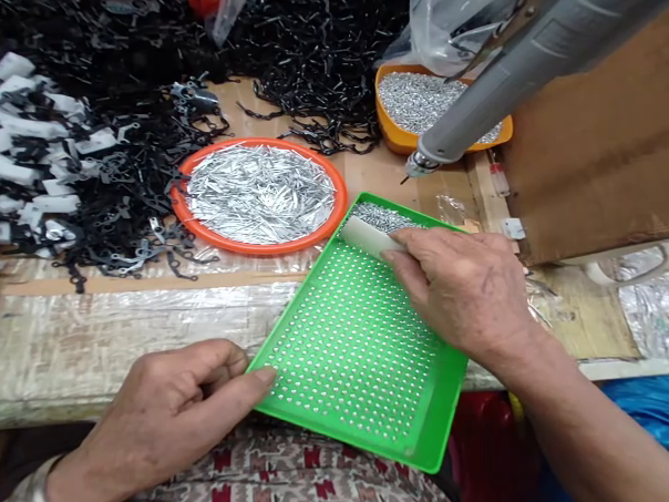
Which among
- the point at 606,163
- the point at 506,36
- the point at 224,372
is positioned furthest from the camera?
the point at 606,163

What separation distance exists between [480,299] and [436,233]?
0.226 ft

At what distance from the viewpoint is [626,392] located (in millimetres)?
403

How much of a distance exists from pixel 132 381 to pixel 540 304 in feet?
1.247

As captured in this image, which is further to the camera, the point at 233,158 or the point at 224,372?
the point at 233,158

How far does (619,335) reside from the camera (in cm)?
39.0

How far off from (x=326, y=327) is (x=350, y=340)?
2.4 centimetres

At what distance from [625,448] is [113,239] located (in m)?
0.397

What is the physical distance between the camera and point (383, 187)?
0.376m

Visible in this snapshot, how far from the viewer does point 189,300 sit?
0.285 metres

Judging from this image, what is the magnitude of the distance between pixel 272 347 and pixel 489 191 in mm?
317

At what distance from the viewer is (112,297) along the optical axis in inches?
10.71

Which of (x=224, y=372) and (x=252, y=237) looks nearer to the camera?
(x=224, y=372)

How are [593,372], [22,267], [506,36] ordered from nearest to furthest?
[506,36] < [22,267] < [593,372]

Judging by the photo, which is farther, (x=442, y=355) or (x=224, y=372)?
(x=442, y=355)

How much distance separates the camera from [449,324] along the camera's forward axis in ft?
0.725

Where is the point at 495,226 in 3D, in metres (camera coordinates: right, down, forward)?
(0.171, -0.034, 0.378)

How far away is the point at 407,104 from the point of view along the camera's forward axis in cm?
35.8

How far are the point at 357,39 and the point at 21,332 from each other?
49.4 centimetres

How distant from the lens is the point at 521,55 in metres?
0.165

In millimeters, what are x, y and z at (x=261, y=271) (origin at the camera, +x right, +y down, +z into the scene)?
(-66, 25, 309)

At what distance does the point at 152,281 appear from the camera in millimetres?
284

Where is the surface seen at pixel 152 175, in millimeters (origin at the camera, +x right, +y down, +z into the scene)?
(-161, -89, 295)
